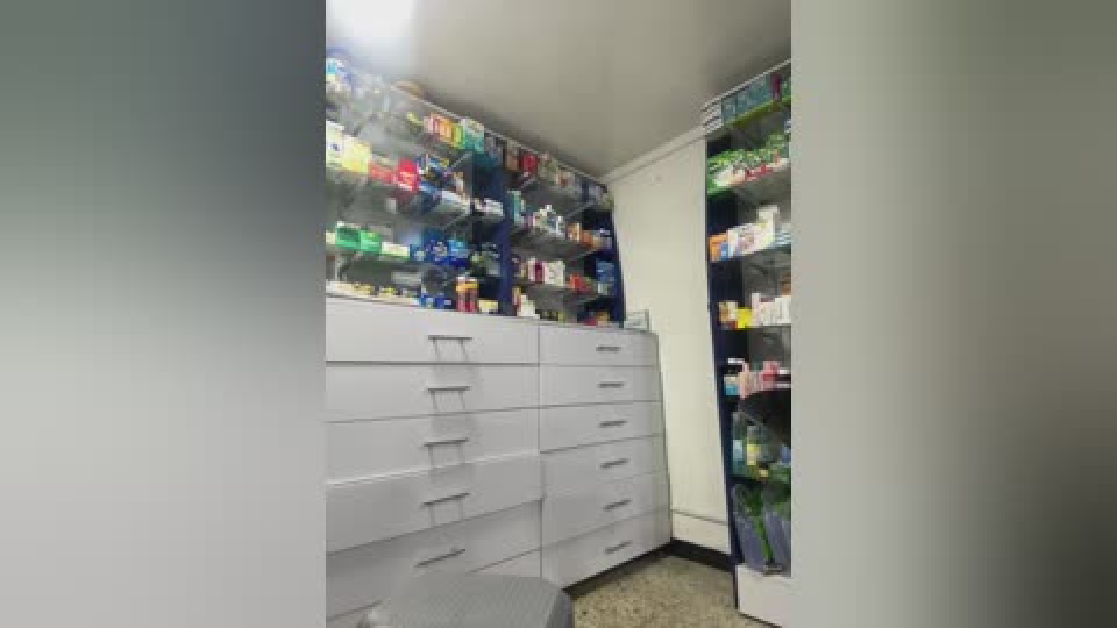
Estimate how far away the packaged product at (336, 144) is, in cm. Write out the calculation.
Edge pixels: (334, 122), (334, 167)
Real size: about 17.0 cm
Size in pixels = 167 - 122 = 45 px
Focal length: about 450 px
Depth = focal length * real size / size in pixels = 450 * 17.0 / 45 = 170.0 cm
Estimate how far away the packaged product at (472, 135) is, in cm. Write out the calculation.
Edge pixels: (472, 119), (472, 151)
Real size: about 14.1 cm
Size in pixels = 151 - 119 = 32 px
Depth = focal length * real size / size in pixels = 450 * 14.1 / 32 = 198.3 cm
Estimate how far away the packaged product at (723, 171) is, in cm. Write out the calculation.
Edge pixels: (723, 151), (723, 188)
Real size: about 15.5 cm
Size in pixels = 188 - 151 = 37 px
Depth = focal length * real size / size in pixels = 450 * 15.5 / 37 = 188.5 cm
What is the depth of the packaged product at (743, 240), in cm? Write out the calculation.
Edge pixels: (741, 225), (741, 255)
Real size: about 12.4 cm
Size in pixels = 255 - 225 = 30 px
Depth = focal length * real size / size in pixels = 450 * 12.4 / 30 = 186.0 cm
